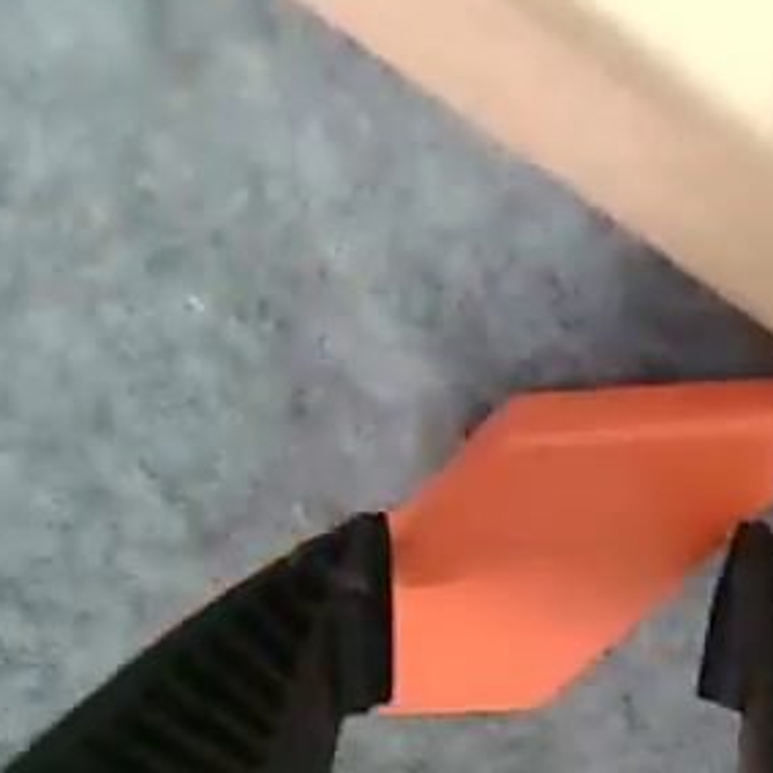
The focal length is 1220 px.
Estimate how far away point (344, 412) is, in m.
0.127
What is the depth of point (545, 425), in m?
0.118
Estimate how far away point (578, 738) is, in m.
0.147
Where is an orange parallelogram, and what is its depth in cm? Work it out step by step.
Position in the image: (600, 523)
Endpoints: (354, 686), (746, 378)
Span in the image = √((746 − 354)² + (686 − 378)²) = 499 px
Physical span ≈ 4.8 cm
Depth = focal length × physical span / span in the image = 1220 × 4.8 / 499 = 11.7 cm
